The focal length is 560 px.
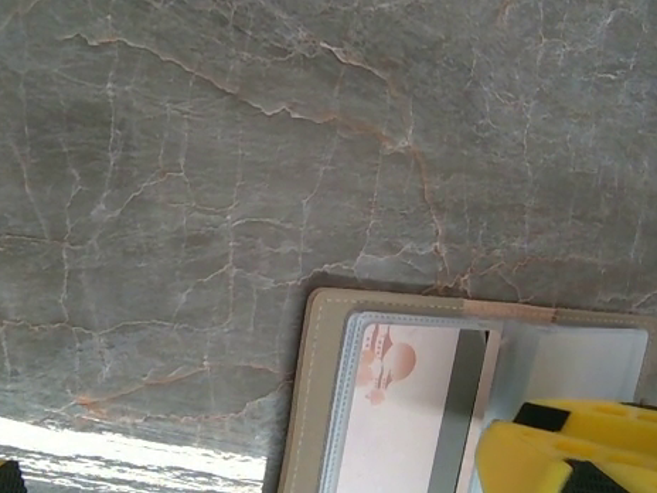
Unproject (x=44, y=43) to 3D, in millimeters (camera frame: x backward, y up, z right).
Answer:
(-136, 50, -70)

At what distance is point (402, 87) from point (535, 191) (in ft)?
0.216

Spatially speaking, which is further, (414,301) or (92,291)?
(414,301)

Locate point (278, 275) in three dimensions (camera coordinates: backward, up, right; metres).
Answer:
(-0.170, -0.009, -0.016)

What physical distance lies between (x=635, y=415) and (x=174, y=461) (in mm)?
151

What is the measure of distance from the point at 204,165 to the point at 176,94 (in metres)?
0.020

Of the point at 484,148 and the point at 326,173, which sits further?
the point at 484,148

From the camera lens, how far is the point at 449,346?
0.189 metres

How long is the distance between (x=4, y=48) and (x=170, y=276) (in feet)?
0.230

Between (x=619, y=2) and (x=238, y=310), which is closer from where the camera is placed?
(x=238, y=310)

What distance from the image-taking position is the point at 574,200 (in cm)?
21.4

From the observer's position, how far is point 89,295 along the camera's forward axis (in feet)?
0.486

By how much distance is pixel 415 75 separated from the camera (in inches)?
7.05

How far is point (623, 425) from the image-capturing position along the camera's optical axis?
0.182 m

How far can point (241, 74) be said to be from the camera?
157mm

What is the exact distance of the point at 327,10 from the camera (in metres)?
0.164

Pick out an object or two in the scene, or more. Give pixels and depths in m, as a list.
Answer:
- thin pinkish credit card (390, 466): 0.187 m

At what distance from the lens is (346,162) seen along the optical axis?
17.4 cm
